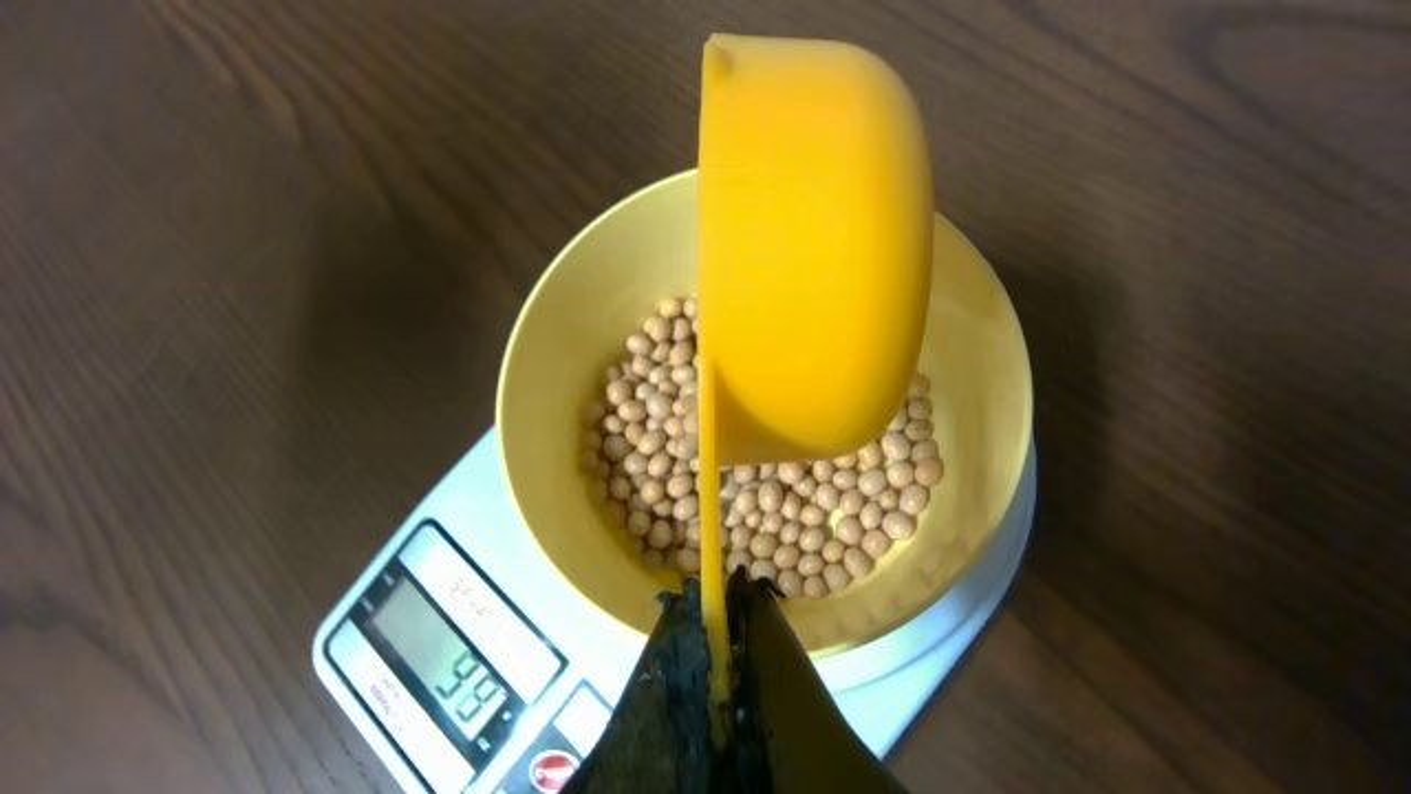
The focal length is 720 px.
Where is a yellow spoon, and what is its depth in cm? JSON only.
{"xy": [816, 168], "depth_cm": 9.4}
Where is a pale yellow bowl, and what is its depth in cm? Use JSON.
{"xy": [625, 265], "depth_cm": 19.1}
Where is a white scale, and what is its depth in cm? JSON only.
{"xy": [472, 662], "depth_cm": 21.3}
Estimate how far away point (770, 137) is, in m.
0.10
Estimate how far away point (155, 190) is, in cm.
34.0
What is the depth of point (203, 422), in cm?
28.6
